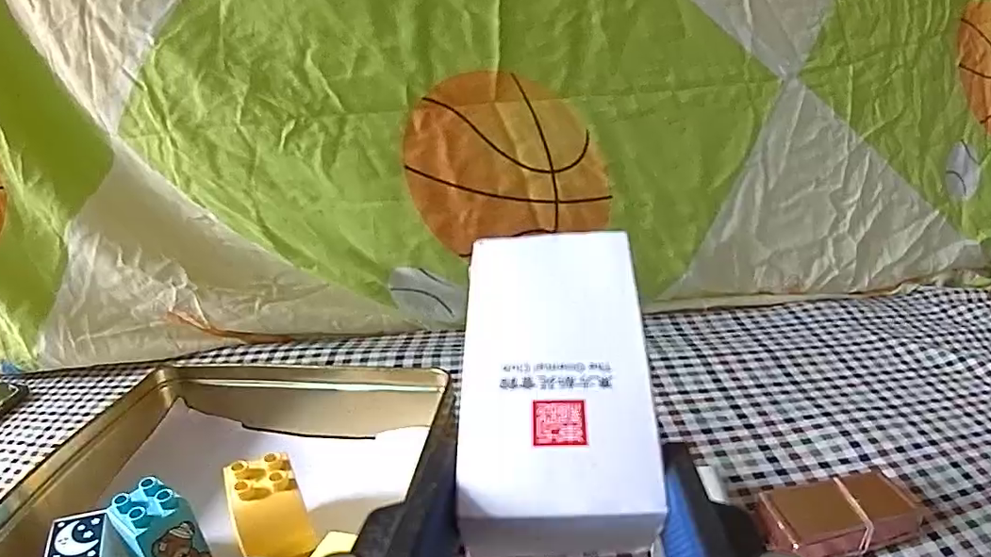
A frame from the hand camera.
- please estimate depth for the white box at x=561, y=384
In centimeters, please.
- Somewhere near 11.9cm.
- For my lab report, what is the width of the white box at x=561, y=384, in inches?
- Somewhere near 1.5in.
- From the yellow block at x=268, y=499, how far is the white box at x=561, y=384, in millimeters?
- Estimated: 157mm.
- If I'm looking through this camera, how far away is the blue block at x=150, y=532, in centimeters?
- Approximately 17.5cm.
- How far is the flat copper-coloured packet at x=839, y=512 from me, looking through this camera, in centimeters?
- The camera is 22.5cm from the flat copper-coloured packet at x=839, y=512.
